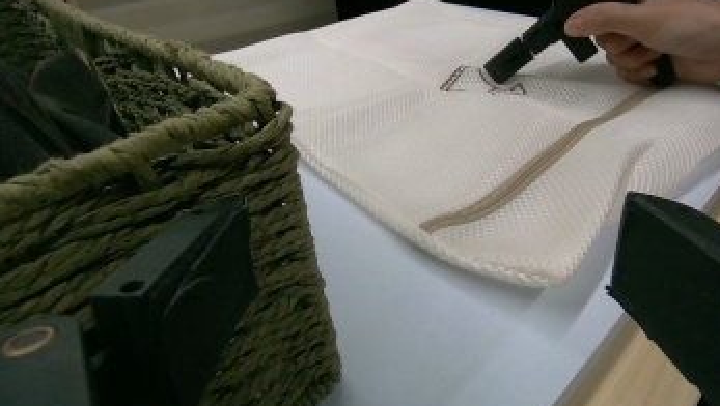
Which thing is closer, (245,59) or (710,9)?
(710,9)

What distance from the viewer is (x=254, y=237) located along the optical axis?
11.9 centimetres

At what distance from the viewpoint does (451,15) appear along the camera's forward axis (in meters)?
0.60

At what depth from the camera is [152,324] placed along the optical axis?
0.06 meters

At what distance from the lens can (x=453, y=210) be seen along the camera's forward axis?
10.09 inches

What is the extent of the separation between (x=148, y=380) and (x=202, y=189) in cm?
4.8

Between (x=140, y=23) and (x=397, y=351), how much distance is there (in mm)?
1218

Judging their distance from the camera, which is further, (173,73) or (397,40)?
(397,40)

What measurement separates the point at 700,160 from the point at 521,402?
210mm

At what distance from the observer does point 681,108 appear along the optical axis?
1.048ft

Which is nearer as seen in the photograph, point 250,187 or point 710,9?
point 250,187

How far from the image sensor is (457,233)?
24.1 cm

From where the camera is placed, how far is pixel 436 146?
0.32 m

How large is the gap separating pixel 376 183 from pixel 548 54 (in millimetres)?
274

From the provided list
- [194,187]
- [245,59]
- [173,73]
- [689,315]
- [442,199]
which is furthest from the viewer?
[245,59]

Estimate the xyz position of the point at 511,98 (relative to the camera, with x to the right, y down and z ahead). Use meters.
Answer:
(0.128, -0.089, 0.370)

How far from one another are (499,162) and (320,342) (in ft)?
0.62

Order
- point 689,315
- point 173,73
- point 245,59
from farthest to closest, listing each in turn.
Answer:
point 245,59
point 173,73
point 689,315

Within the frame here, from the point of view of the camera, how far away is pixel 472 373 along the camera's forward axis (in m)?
0.18

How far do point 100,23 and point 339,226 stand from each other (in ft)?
0.48

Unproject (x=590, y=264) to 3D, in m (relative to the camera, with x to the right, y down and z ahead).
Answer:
(0.115, 0.030, 0.217)

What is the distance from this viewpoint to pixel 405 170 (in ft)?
0.98

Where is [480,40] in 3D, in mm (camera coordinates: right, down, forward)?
(140, -189, 509)
